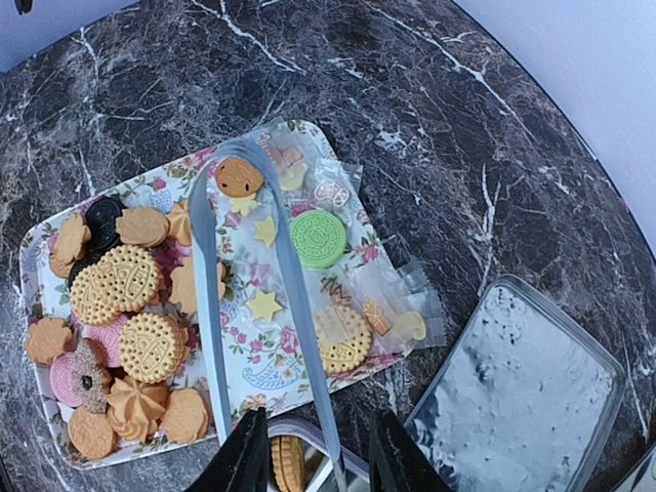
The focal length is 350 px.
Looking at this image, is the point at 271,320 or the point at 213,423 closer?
the point at 213,423

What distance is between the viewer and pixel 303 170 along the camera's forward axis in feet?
0.903

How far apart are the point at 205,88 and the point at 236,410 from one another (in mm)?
298

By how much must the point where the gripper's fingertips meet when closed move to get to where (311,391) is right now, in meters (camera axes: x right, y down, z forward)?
(-0.005, 0.047, 0.133)

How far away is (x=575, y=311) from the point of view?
0.853ft

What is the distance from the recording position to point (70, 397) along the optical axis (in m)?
0.208

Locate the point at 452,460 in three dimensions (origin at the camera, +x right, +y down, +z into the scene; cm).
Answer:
(10.0, 16.0, 21.6)

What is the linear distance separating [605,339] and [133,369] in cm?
40.2

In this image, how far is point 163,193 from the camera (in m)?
0.277

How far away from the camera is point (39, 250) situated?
252 millimetres

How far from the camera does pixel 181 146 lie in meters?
0.297

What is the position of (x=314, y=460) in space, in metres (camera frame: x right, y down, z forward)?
(-0.002, 0.124, 0.178)

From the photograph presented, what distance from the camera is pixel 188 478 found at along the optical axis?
205mm

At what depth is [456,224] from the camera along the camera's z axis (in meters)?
0.282

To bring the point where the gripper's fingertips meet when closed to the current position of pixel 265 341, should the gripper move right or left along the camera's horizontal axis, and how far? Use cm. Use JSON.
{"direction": "left", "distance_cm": 3.7}

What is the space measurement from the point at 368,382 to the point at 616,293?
275 mm

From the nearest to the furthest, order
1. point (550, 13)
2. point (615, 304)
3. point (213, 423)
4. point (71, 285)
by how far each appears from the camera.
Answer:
point (213, 423) → point (71, 285) → point (615, 304) → point (550, 13)

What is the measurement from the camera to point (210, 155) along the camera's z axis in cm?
27.4

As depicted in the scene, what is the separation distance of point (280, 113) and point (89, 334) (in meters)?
0.252

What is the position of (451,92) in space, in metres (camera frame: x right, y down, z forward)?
(0.144, -0.166, 0.335)

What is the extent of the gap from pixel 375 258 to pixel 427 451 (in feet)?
0.486

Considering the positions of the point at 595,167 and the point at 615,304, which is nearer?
the point at 615,304

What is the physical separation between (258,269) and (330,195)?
0.078 meters

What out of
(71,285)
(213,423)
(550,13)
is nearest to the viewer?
(213,423)

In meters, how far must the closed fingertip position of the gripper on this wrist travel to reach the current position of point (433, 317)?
0.144

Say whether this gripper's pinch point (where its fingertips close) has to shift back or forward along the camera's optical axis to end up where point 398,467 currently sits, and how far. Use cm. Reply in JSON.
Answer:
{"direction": "back", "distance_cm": 3.0}

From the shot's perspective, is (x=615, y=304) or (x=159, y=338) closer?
(x=159, y=338)
